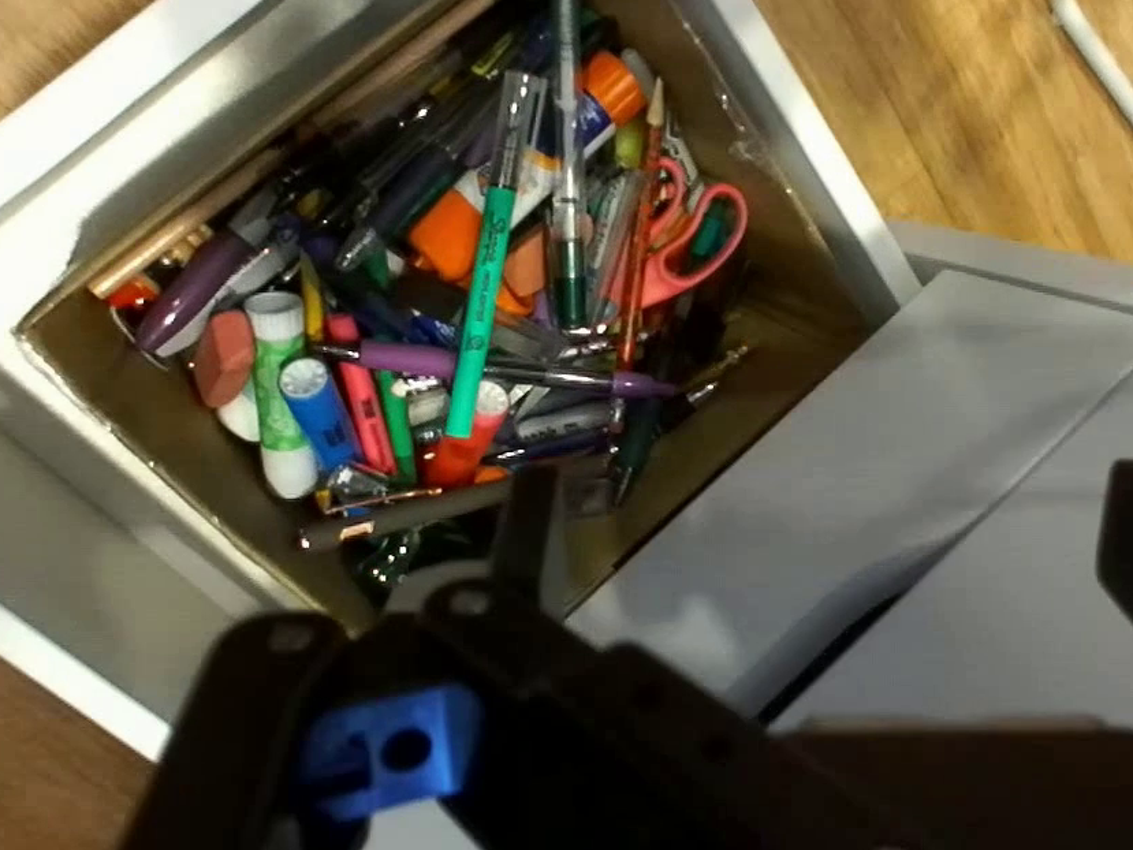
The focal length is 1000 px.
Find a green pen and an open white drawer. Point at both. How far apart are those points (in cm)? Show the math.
Green pen: at (484, 297), depth ≈ 35.7 cm
Open white drawer: at (774, 94), depth ≈ 34.9 cm
Gap in the image plane ≈ 12.4 cm
Depth gap = 35.7 - 34.9 = 0.8 cm
Total distance = √(gap in the image plane² + depth gap²) = √(12.4² + 0.8²) = 12.4 cm
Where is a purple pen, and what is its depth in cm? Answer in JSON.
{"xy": [407, 358], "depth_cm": 36.0}
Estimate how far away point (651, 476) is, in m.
0.408
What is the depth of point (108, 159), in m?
0.384
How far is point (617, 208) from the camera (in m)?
0.391
